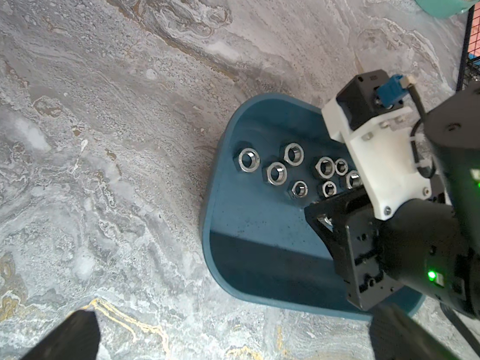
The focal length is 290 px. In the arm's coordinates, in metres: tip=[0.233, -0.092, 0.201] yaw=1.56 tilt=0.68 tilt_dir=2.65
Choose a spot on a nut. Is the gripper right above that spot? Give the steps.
Nut: at (325, 167)
Where the gripper would land: (164, 235)
Error right in the picture ~ 0.179 m
Error up in the picture ~ 0.064 m
Picture right, in the arm's axes = (cos(yaw), sin(yaw)) = (cos(1.56), sin(1.56)) = (0.011, 1.000)
Picture up, in the arm's axes = (-sin(yaw), cos(yaw)) = (-1.000, 0.011)
Move = error right * picture right + error up * picture up = 0.179 * (0.011, 1.000) + 0.064 * (-1.000, 0.011) = (-0.062, 0.180) m
Goal = tip + move = (0.233, -0.092) + (-0.062, 0.180) = (0.171, 0.088) m
Distance to move = sqrt((-0.062)**2 + 0.180**2) = 0.190 m
Lined up (within 0.02 m)? 0.190 >= 0.02, so no
